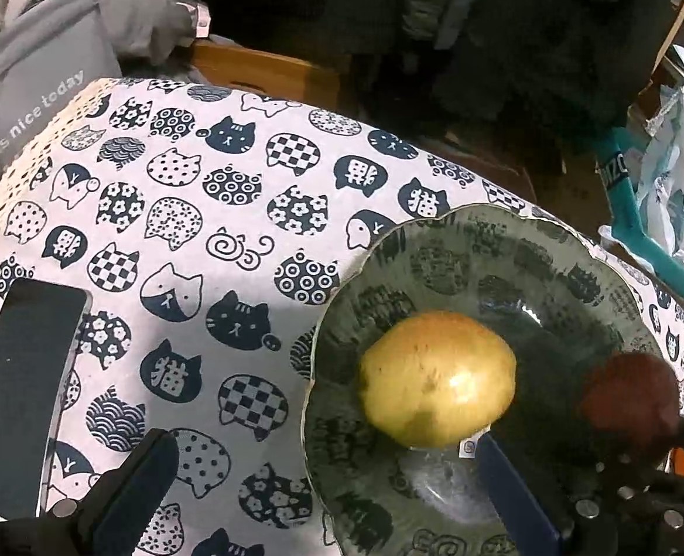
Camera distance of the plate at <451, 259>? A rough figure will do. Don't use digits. Two hundred forty-four millimetres.
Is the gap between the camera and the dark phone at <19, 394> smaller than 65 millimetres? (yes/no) No.
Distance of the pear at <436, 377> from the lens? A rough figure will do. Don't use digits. One hundred forty-eight millimetres.
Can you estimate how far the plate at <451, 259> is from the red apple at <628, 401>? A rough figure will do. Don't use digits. One hundred fifty-one millimetres.
